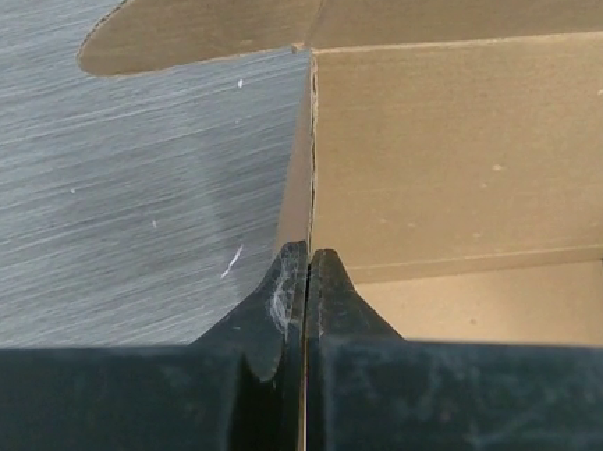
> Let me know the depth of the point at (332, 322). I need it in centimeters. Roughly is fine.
9 cm, roughly.
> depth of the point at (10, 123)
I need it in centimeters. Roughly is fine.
That's 35 cm.
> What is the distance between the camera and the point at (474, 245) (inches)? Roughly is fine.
Close to 12 in.
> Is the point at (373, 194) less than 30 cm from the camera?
Yes
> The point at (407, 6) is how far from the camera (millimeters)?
Looks like 126 mm.
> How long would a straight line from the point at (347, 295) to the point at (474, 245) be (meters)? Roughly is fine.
approx 0.23 m
